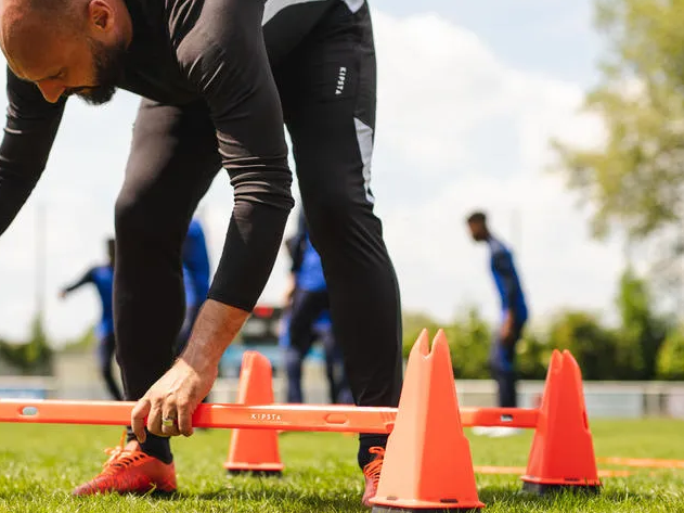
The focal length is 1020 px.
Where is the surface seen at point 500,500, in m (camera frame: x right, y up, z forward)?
(0.53, -0.81, 3.44)

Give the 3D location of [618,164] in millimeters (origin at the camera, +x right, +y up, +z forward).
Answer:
(8040, 2687, 30088)

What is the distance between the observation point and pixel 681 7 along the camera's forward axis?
28313mm

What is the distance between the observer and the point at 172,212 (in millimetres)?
3658

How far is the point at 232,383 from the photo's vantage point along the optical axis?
26602 millimetres

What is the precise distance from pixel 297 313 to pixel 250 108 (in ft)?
22.3

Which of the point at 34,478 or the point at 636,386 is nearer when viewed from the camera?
the point at 34,478

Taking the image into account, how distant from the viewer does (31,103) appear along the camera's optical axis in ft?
11.6

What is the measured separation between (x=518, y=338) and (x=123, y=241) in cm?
858

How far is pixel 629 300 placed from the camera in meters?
33.2

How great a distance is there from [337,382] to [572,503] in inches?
292

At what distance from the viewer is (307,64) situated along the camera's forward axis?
3.48 m

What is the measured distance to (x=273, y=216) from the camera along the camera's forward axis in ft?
9.57

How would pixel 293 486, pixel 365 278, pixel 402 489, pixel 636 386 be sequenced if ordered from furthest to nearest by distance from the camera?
pixel 636 386
pixel 293 486
pixel 365 278
pixel 402 489

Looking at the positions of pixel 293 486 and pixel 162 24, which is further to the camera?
pixel 293 486

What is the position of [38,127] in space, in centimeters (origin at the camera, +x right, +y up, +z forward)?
(-109, 46, 362)

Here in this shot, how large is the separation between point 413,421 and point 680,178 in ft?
96.4

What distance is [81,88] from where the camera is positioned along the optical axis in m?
3.15

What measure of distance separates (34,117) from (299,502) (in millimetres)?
1631

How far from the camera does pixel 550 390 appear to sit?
138 inches

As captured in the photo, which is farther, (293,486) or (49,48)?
(293,486)

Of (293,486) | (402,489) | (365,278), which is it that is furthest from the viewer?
(293,486)

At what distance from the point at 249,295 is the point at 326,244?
1.68 ft
